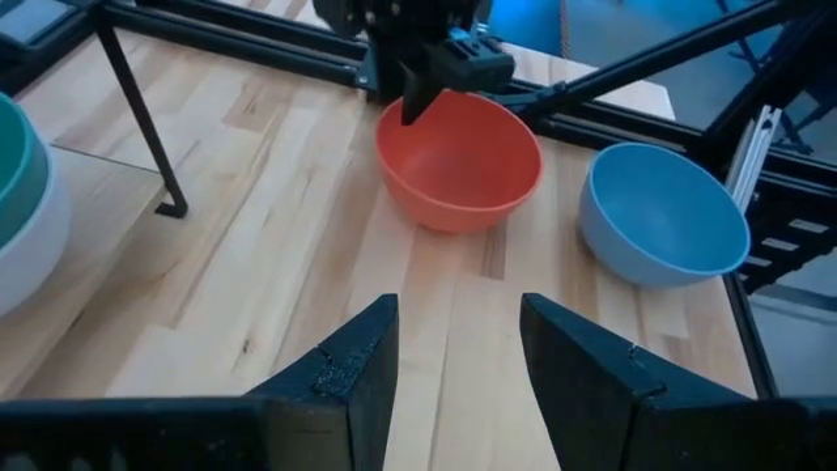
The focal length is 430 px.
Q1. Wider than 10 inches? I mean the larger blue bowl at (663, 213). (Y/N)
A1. N

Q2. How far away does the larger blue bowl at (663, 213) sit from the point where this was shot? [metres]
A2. I'd say 0.433 metres.

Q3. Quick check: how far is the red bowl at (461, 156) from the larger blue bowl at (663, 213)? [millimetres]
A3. My estimate is 217 millimetres.

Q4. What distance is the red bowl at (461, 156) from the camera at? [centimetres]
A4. About 43.5 centimetres.

